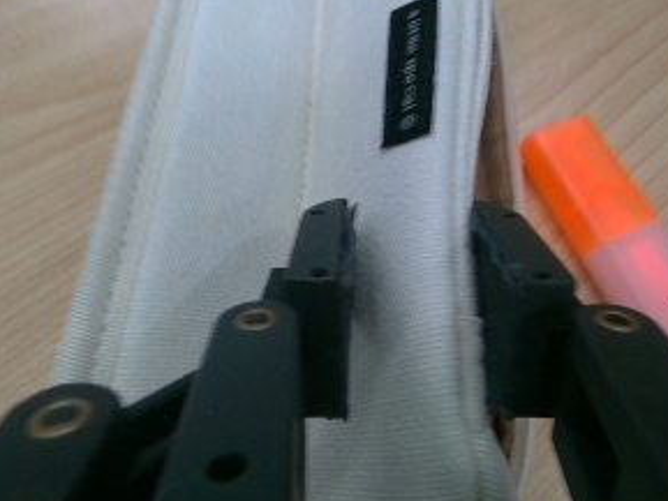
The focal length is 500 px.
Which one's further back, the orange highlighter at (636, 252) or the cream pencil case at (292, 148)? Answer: The cream pencil case is the more distant one.
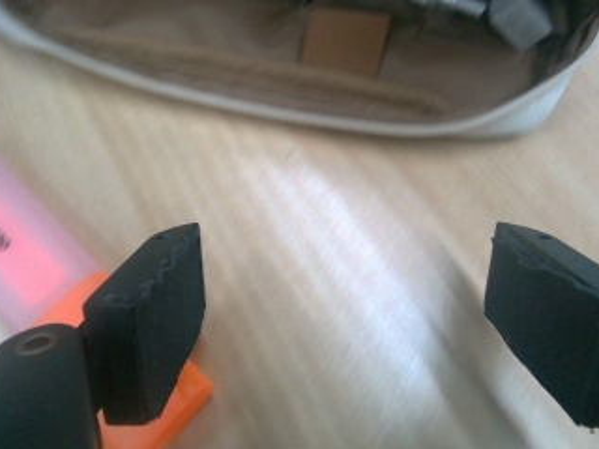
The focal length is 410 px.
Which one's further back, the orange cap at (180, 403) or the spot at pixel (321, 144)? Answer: The spot at pixel (321, 144) is the more distant one.
